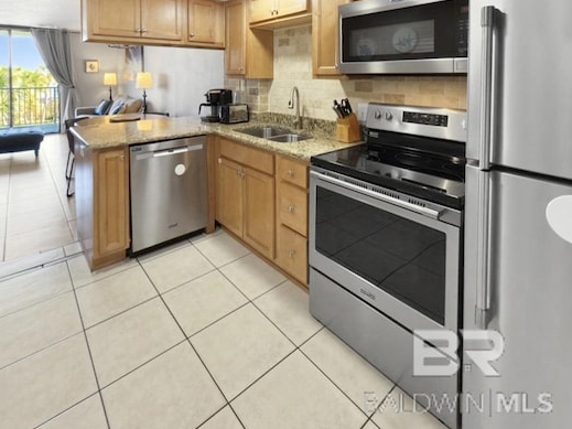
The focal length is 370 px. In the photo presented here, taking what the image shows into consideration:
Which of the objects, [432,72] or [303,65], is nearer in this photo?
[432,72]

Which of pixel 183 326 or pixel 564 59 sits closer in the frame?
pixel 564 59

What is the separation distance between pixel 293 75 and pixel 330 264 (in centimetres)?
184

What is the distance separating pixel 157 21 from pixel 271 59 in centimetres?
104

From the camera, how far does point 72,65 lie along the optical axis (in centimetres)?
865

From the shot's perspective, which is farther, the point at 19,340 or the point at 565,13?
the point at 19,340

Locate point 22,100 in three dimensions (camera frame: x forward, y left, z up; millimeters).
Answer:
(8629, 6371, 2750)

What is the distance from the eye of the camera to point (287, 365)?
6.10 feet

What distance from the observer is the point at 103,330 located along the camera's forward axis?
2.07 metres

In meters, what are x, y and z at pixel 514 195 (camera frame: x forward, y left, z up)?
(1.06, -0.64, 0.05)

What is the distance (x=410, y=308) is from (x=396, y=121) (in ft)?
3.77

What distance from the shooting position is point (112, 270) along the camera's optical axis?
2.71m

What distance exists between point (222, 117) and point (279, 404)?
2575 mm

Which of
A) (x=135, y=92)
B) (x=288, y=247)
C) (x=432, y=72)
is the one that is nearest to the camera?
(x=432, y=72)

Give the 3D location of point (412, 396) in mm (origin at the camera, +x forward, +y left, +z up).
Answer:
(1650, -545, -784)

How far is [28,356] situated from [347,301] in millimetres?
1643

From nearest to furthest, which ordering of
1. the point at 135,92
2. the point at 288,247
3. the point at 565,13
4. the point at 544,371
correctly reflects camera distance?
1. the point at 565,13
2. the point at 544,371
3. the point at 288,247
4. the point at 135,92

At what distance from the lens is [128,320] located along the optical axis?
7.09 ft

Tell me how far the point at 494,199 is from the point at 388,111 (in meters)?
1.32

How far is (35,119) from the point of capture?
8935mm

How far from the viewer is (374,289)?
5.78ft

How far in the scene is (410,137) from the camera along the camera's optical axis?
2.18 m

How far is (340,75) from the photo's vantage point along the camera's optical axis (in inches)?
93.8
